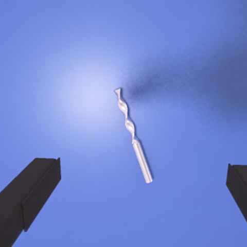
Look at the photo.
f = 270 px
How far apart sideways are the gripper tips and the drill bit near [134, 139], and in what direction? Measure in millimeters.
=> 11 mm left
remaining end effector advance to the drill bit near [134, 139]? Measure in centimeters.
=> 12.0 cm
